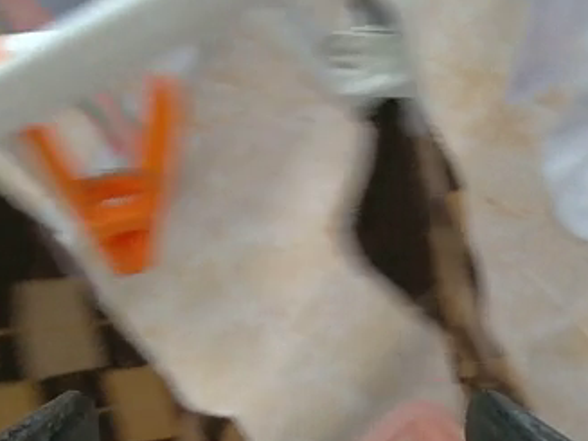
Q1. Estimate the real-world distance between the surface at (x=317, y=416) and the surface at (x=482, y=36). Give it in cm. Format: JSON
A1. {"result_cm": 31.9}

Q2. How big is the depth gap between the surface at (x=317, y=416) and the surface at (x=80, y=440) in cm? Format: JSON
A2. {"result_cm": 35.5}

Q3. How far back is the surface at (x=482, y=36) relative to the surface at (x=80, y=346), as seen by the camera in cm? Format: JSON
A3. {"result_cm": 38.7}

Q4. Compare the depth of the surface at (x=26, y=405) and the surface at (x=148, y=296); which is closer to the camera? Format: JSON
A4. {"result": "surface at (x=26, y=405)"}

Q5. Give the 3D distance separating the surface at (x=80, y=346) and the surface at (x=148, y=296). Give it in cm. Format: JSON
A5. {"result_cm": 36.3}

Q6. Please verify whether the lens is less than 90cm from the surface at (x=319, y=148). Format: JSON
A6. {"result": true}

